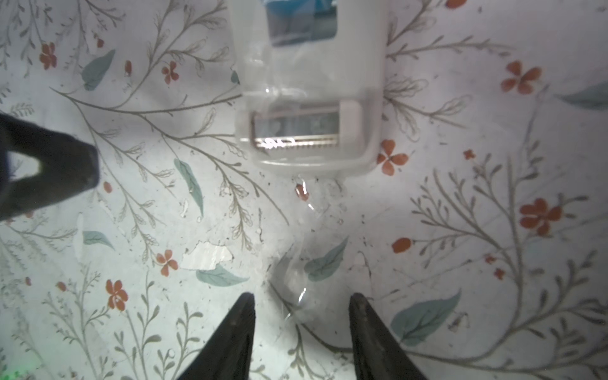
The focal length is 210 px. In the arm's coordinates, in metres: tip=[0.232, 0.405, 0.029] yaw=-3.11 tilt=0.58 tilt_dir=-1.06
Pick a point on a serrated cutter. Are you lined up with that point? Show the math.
Serrated cutter: at (296, 142)
Going straight down, the gripper lands at: (307, 298)
Gap right in the picture ~ 0.009 m (measured in the arm's xy plane; from this camera angle, the point appears left of the landing spot)
Gap up in the picture ~ 0.061 m
Picture right, in the arm's axes = (cos(yaw), sin(yaw)) = (cos(-3.11), sin(-3.11)) = (-1.000, -0.032)
Picture up, in the arm's axes = (-sin(yaw), cos(yaw)) = (0.032, -1.000)
Move = gap right * picture right + gap up * picture up = 0.009 * (-1.000, -0.032) + 0.061 * (0.032, -1.000) = (-0.007, -0.061) m
Target = tip + move = (0.232, 0.405) + (-0.007, -0.061) = (0.225, 0.344) m
Distance to move = sqrt((-0.007)**2 + (-0.061)**2) = 0.061 m
Lined up (within 0.02 m)? 0.061 >= 0.02, so no
